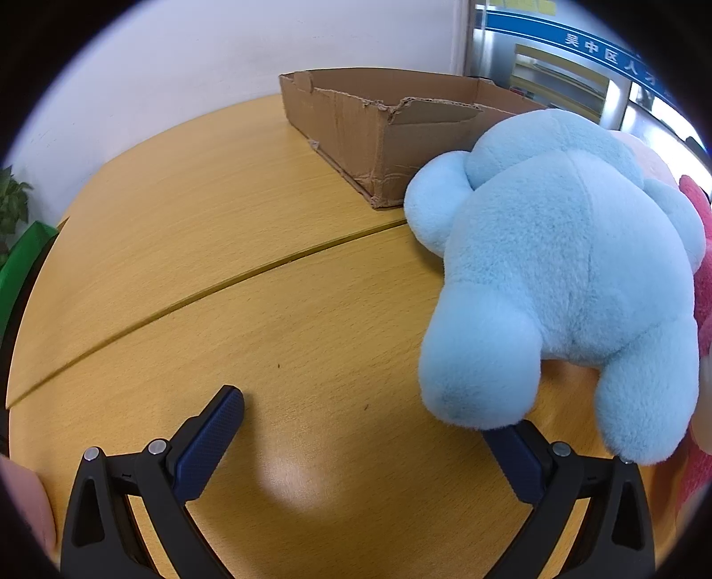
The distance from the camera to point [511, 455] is 7 centimetres.
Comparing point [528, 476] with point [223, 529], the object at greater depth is point [223, 529].
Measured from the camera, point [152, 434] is 10 centimetres away.
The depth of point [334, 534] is 9 centimetres.
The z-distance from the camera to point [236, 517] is 9 centimetres.
